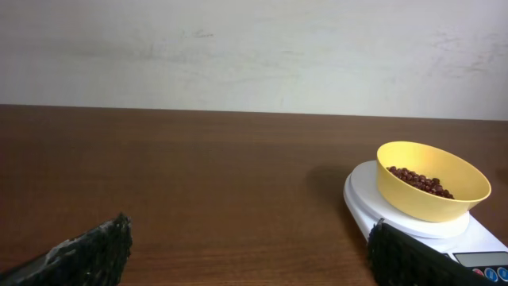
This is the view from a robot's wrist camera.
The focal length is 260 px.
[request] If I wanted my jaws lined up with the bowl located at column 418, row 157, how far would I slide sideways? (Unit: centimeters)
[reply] right 22.6
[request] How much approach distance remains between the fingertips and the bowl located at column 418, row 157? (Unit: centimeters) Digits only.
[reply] 23.7
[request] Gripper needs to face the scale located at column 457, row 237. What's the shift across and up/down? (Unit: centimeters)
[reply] right 23.6, then down 15.6
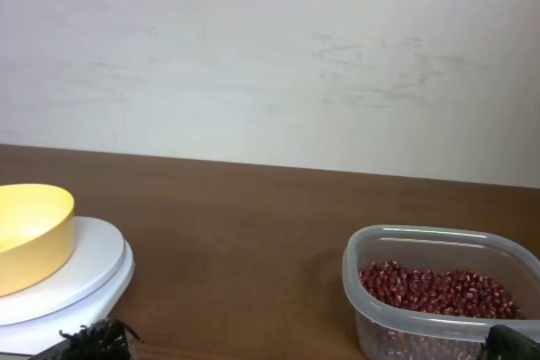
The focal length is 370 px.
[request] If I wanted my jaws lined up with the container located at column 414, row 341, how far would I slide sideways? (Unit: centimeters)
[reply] right 7.5
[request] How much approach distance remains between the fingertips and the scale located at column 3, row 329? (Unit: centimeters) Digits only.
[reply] 13.5
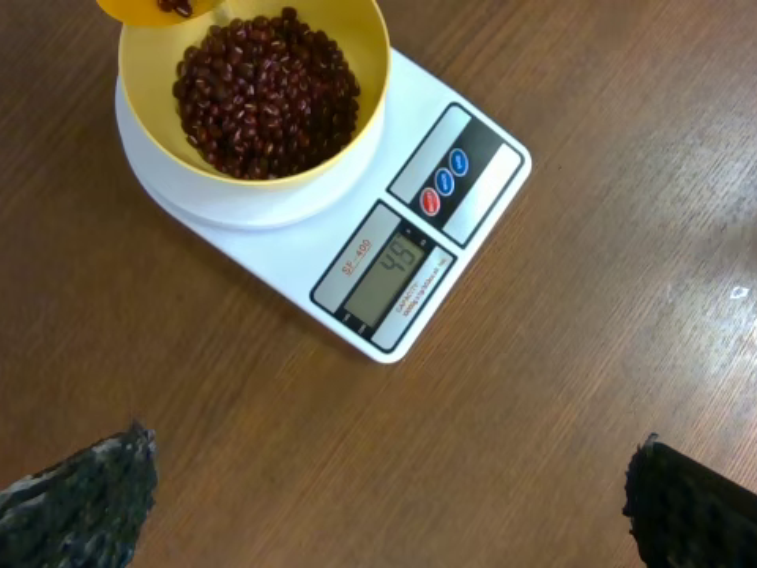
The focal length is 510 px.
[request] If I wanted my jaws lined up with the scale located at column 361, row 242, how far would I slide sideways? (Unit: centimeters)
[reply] left 2.1
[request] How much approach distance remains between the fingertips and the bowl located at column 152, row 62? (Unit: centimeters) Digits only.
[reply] 19.2
